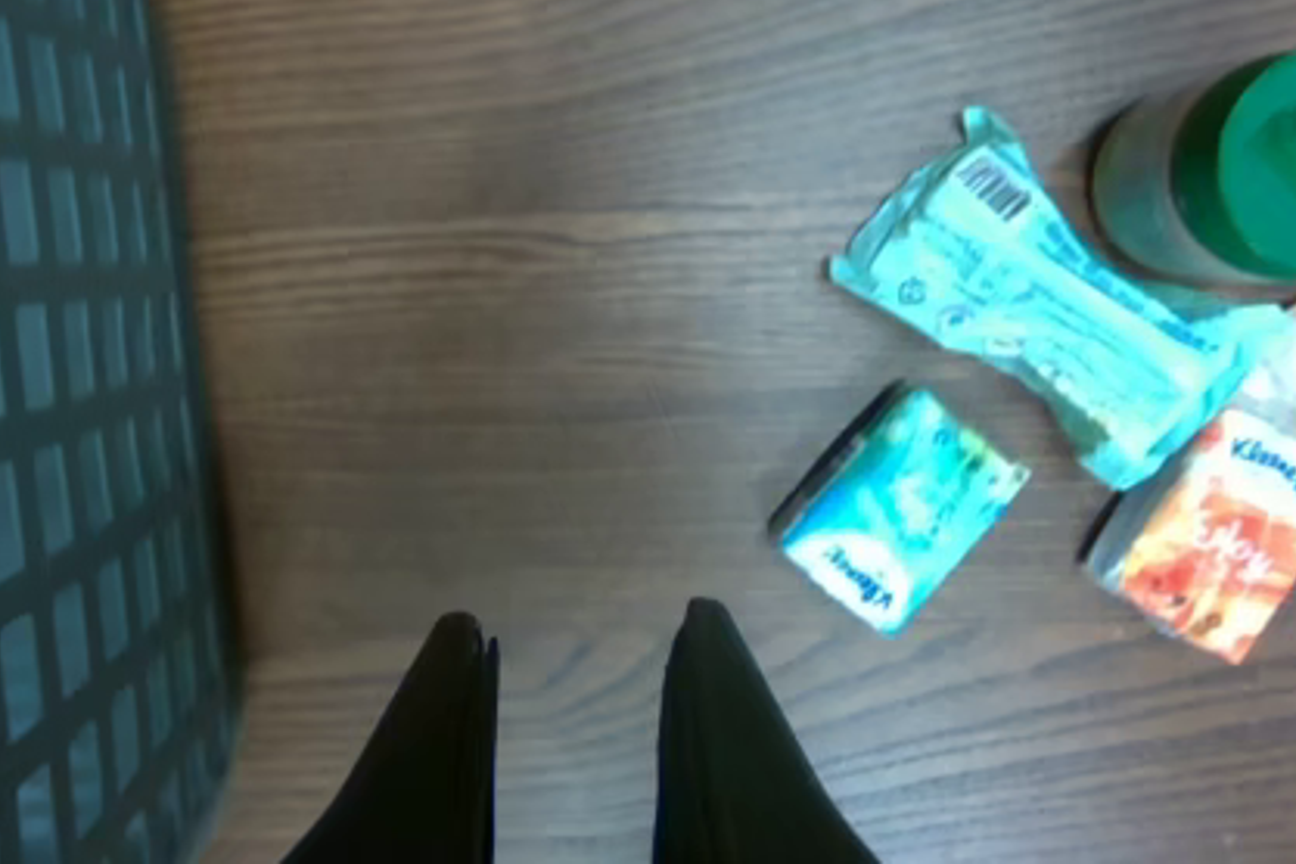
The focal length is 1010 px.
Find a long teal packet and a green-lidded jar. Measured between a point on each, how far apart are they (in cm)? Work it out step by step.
Long teal packet: at (965, 259), depth ≈ 33.9 cm
Green-lidded jar: at (1288, 175), depth ≈ 27.2 cm
Offset across the image ≈ 6.4 cm
Depth offset = 33.9 - 27.2 = 6.7 cm
Total distance = sqrt(offset across the image^2 + depth offset^2) = sqrt(6.4^2 + 6.7^2) = 9.3 cm
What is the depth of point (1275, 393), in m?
0.346
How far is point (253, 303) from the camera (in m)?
0.393
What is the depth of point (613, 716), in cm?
7.1
